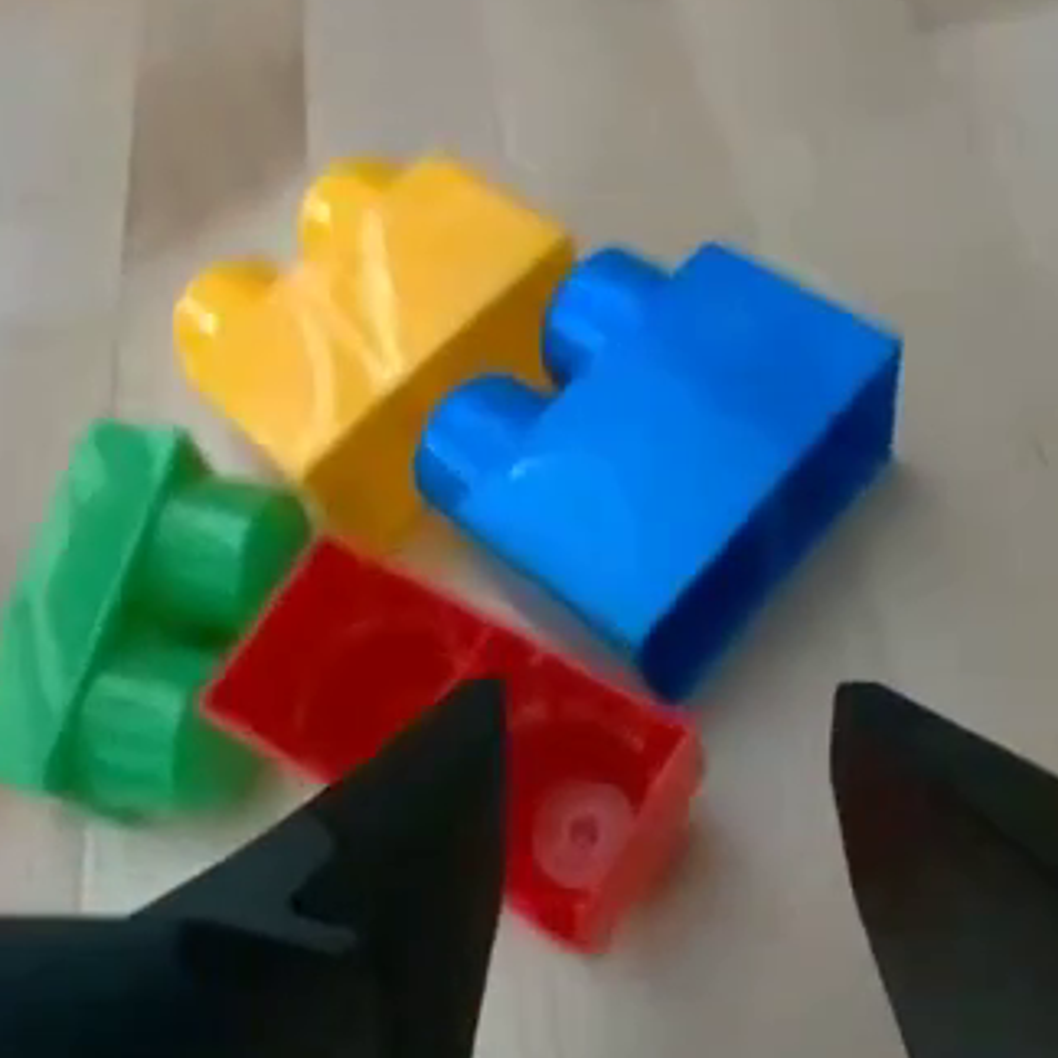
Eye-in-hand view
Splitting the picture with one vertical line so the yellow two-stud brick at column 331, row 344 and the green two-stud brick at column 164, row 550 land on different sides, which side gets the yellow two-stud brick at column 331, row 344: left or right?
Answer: Right
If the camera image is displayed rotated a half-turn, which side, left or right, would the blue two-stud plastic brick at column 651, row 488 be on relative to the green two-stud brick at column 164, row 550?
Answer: Left
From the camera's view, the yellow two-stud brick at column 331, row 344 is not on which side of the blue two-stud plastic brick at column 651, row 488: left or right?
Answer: Right
